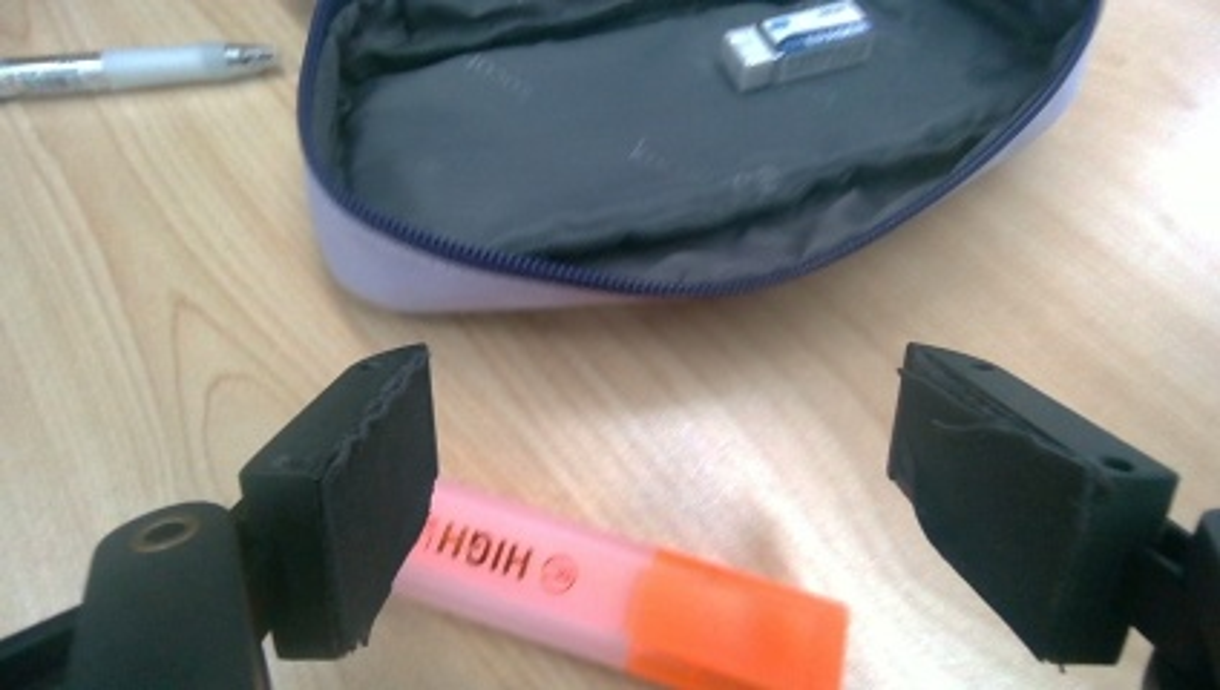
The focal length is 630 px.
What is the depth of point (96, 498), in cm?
14.4
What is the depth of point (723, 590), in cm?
12.1
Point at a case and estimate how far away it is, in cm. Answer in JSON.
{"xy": [677, 159], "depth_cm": 17.9}
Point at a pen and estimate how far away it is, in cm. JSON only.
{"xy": [130, 70], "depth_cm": 20.2}
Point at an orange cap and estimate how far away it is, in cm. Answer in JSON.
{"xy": [738, 622], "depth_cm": 11.8}
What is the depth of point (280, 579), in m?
0.065
